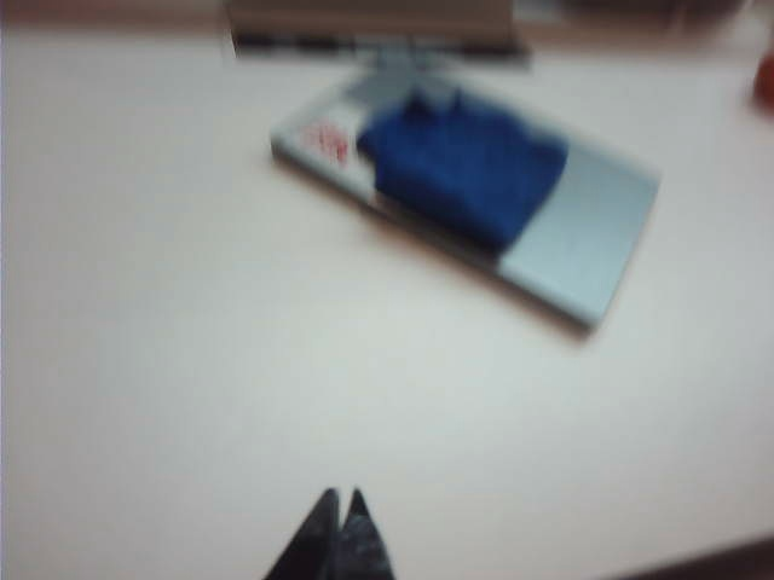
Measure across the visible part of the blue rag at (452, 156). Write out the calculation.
Actual size ≈ 16.9 cm
Endpoints: (376, 116), (540, 204)
Apparent size = √((540 - 376)² + (204 - 116)²) = 186 px
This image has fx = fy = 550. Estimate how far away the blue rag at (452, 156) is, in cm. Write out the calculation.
Depth = focal length · actual size / apparent size = 550 · 16.9 / 186 = 50.0 cm
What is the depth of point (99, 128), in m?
0.492
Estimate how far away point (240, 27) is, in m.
0.653
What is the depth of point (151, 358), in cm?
35.9
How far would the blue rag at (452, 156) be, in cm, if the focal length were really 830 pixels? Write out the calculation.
Depth = focal length · actual size / apparent size = 830 · 16.9 / 186 = 75.4 cm
